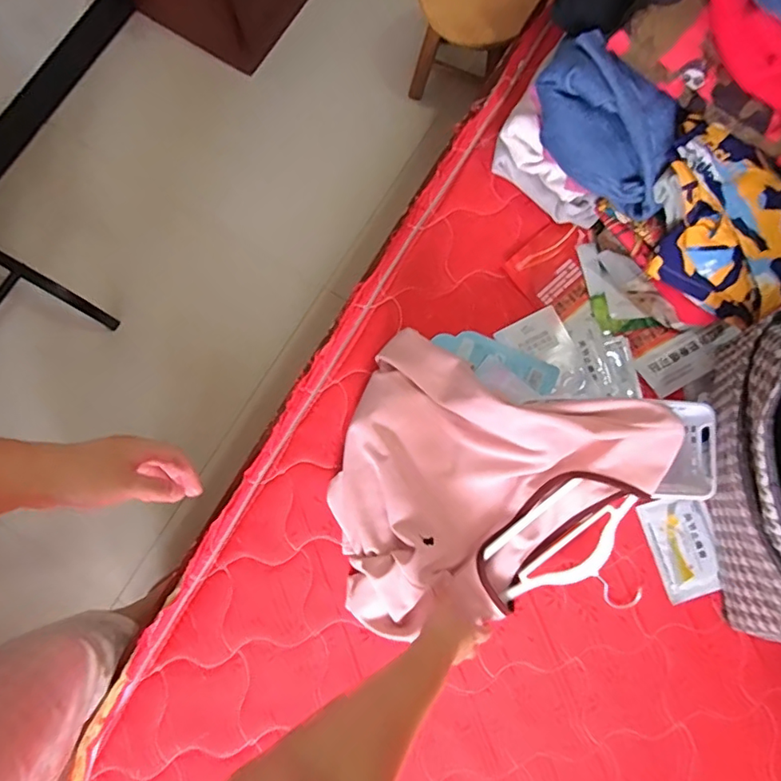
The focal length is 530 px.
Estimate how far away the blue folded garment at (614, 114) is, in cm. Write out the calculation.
Endpoints: (537, 95), (660, 209)
Actual size ≈ 21.9 cm
Apparent size = √((660 - 537)² + (209 - 95)²) = 168 px
Distance = focal length × actual size / apparent size = 530 × 21.9 / 168 = 69.1 cm
